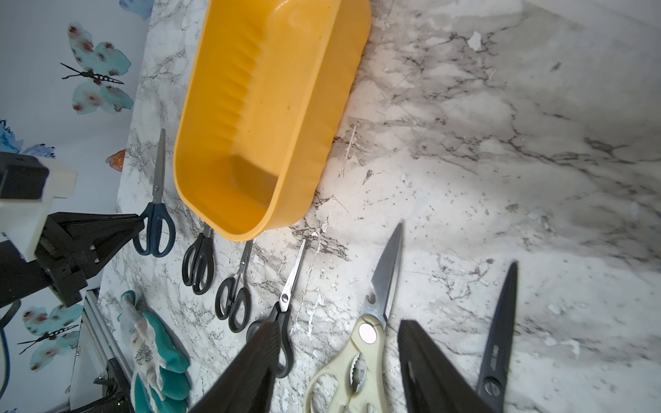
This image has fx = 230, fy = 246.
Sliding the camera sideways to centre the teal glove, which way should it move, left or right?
Left
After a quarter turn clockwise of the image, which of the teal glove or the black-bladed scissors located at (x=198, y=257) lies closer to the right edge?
The black-bladed scissors
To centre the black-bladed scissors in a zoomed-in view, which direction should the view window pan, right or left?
Left
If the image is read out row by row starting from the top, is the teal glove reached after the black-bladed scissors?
Yes
